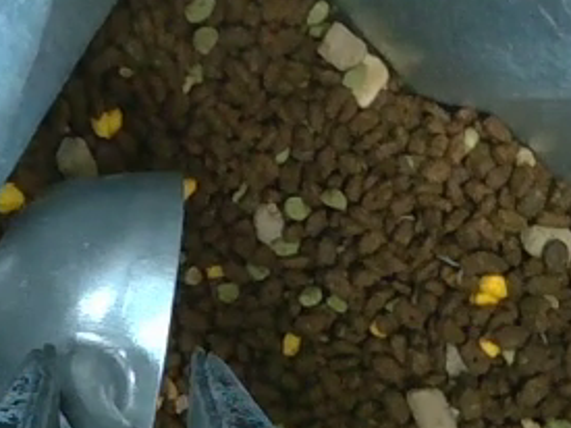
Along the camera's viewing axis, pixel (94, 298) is 0.172 metres out.
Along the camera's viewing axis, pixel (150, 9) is 0.256 metres out.
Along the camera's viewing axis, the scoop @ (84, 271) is 0.176 metres out.
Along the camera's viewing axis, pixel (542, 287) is 0.259 metres out.
